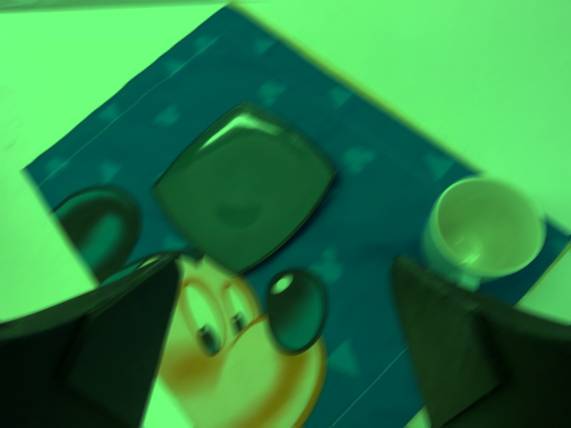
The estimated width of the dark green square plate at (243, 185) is 18.4 centimetres.
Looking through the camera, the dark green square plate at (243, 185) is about 42.7 centimetres away.
